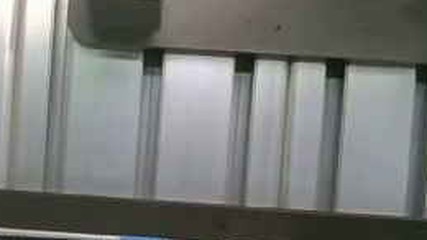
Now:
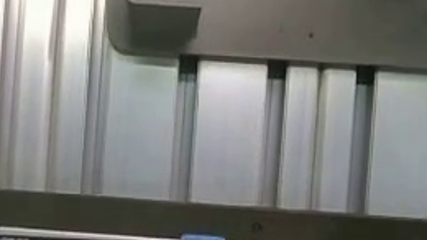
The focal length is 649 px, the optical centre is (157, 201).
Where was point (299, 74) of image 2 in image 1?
[267, 67]
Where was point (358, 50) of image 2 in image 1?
[328, 42]
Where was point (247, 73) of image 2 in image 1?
[213, 66]
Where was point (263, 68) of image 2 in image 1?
[230, 61]
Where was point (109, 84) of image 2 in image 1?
[71, 78]
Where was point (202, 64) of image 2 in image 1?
[168, 57]
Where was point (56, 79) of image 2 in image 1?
[17, 73]
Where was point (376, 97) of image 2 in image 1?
[347, 91]
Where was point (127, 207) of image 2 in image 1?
[88, 205]
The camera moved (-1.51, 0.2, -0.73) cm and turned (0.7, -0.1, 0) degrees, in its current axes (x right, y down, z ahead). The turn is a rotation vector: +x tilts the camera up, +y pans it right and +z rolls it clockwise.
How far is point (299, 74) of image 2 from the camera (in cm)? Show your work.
Match in image 1: (267, 67)
Lens distortion: small
Without the rotation = (267, 67) rotated by (-0.7, 0.1, 0) degrees = (268, 75)
Disparity in x = 268 − 299 = -31 px
Pixels from centre = 268 − 157 = 111 px
Depth = (focal length × move right − pixels from centre × move ahead) ÷ disparity = (649 × (-1.51) − 111 × (-0.73)) ÷ (-31) = (-979.99 − (-81.03)) ÷ (-31) = -898.96 ÷ (-31) = 29.0 cm
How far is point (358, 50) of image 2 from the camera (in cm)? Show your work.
Match in image 1: (328, 42)
Lens distortion: small
Without the rotation = (328, 42) rotated by (-0.7, 0.1, 0) degrees = (329, 50)
Disparity in x = 329 − 358 = -29 px
Pixels from centre = 329 − 157 = 172 px
Depth = (focal length × move right − pixels from centre × move ahead) ÷ disparity = (649 × (-1.51) − 172 × (-0.73)) ÷ (-29) = (-979.99 − (-125.56)) ÷ (-29) = -854.43 ÷ (-29) = 29.5 cm
